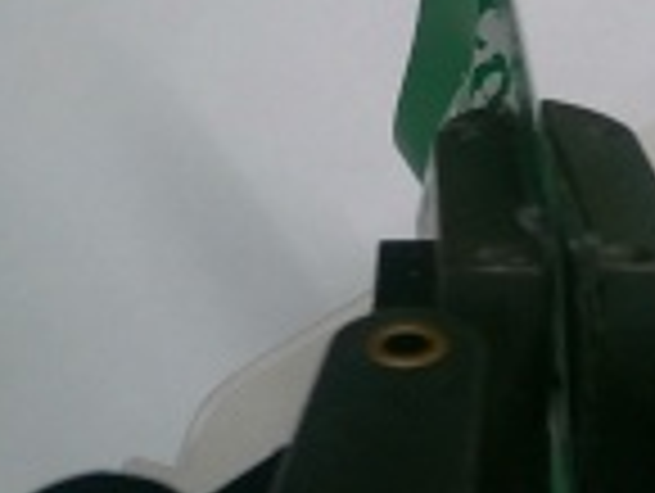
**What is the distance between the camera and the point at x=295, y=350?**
26.3 cm

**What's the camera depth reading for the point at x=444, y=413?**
6.5 cm

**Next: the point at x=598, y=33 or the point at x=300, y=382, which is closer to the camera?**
The point at x=300, y=382

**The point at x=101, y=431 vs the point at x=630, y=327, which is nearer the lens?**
The point at x=630, y=327

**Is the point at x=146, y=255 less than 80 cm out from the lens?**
Yes

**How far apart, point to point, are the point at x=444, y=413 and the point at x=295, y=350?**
20.0 cm

